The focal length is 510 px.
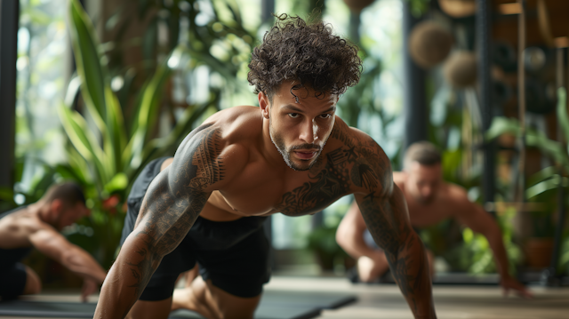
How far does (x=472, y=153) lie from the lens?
5.23 m

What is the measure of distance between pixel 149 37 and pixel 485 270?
281 centimetres

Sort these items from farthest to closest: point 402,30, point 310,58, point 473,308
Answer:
point 402,30, point 473,308, point 310,58

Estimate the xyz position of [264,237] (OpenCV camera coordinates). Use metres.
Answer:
(-0.07, 0.28, 1.86)

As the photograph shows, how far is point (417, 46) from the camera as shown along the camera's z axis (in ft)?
11.4

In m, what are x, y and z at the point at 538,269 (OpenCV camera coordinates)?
(1.92, 0.83, 3.86)

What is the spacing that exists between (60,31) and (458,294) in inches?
128

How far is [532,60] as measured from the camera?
13.2ft

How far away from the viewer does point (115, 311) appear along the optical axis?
105 cm

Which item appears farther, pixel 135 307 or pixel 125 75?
pixel 125 75

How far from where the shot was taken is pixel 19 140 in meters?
3.44

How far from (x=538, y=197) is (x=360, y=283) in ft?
5.50

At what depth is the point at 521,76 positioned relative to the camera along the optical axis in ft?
10.2

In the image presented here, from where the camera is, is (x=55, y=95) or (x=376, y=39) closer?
(x=55, y=95)

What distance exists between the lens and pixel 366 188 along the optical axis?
4.22ft

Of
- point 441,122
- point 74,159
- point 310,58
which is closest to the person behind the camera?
point 310,58

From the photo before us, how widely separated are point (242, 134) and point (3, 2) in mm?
2431

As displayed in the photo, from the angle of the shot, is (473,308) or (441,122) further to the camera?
(441,122)

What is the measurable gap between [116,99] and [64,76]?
22.2 inches

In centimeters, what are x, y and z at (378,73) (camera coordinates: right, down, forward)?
(89, -82, 488)

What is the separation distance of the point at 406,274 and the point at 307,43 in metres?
0.63

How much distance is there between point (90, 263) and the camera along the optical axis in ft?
7.22

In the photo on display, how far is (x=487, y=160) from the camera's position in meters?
3.30
